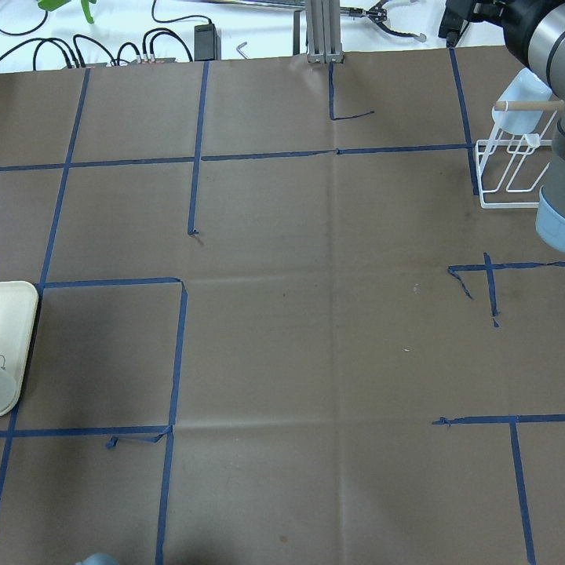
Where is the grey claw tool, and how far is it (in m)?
(377, 13), 1.214 m
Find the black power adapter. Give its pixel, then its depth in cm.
(207, 43), 120.2 cm
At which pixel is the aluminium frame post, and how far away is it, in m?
(323, 17), 0.975 m
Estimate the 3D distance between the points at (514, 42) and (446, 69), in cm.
54.9
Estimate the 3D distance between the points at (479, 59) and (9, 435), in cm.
102.9
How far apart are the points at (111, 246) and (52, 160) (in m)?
0.23
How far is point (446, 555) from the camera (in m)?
0.71
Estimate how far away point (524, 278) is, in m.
0.86
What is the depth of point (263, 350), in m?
0.84
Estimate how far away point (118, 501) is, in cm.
76.1
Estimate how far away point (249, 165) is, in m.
0.98
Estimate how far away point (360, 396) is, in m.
0.80
